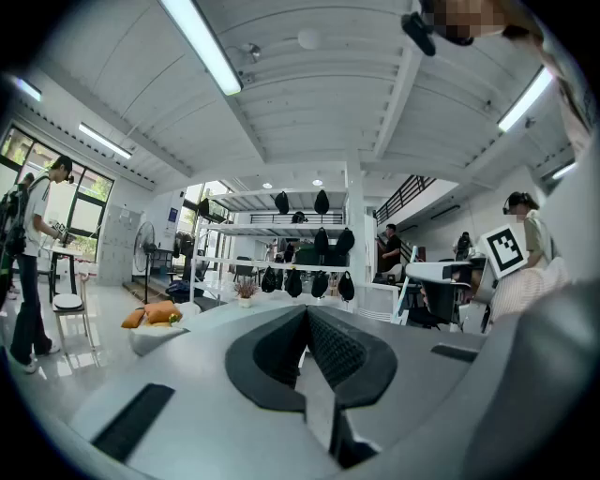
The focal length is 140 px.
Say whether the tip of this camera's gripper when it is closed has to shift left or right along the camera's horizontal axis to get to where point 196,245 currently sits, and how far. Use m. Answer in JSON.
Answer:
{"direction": "left", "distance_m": 1.414}

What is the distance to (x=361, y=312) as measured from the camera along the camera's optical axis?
4.036ft

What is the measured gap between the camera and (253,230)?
1.82 metres

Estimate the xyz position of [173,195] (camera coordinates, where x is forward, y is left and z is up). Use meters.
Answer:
(3.650, 4.244, 1.418)

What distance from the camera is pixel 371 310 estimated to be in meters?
1.18

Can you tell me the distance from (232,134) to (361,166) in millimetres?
2103

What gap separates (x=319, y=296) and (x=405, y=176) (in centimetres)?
525.1

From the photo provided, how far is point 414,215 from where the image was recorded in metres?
3.82

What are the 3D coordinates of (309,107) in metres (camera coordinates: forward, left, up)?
(1.387, -0.100, 1.629)

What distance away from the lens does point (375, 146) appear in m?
1.87

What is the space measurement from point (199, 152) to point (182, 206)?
3103 mm

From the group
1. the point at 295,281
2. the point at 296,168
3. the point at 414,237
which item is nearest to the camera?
the point at 295,281

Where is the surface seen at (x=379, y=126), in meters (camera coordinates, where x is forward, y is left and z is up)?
(1.521, -1.079, 1.565)

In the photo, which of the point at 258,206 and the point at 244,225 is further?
the point at 258,206

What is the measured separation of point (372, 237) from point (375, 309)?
266.9cm

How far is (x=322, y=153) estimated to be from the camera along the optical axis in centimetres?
211.7

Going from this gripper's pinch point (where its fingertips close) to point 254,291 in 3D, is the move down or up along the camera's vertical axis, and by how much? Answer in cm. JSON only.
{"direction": "down", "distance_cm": 38.9}

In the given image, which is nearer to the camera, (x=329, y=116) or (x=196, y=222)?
(x=329, y=116)

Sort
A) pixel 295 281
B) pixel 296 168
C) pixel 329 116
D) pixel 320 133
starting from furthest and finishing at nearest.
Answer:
pixel 296 168 → pixel 320 133 → pixel 329 116 → pixel 295 281

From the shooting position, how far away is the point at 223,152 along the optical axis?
2136 mm

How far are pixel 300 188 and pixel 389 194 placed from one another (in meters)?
5.46

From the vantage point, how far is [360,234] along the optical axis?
5.159 feet

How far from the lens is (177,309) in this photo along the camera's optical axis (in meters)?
1.28

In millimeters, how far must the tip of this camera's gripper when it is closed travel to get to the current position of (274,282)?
1323

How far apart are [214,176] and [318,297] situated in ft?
9.61

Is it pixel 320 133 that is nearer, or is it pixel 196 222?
pixel 320 133

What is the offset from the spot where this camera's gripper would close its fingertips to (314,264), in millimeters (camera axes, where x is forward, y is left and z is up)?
(1386, -129, -235)
